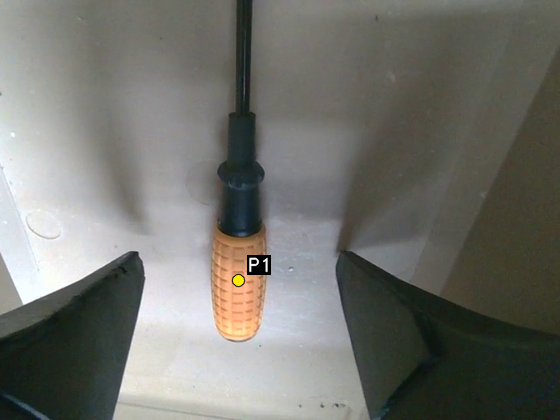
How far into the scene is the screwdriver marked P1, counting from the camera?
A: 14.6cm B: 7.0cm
A
